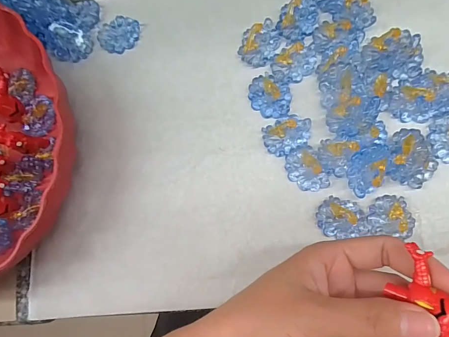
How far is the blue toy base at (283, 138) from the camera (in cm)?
24.5
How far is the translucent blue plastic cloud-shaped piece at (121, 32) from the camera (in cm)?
27.3
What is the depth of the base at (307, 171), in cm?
23.7
